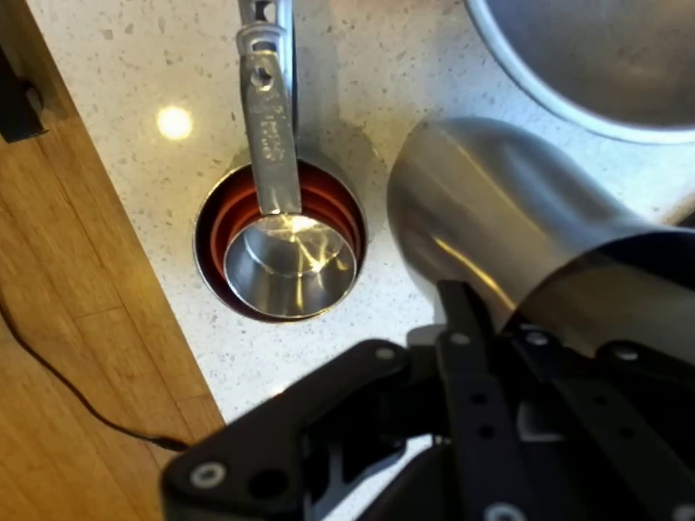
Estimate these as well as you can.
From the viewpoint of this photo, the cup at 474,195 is 180 millimeters away.
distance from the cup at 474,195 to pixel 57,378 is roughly 1560 millimeters
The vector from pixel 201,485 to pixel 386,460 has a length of 50 millimeters.
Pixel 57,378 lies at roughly 1461 millimeters from the camera.
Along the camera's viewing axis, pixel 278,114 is 209 millimeters out.
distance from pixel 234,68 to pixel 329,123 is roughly 53 millimeters
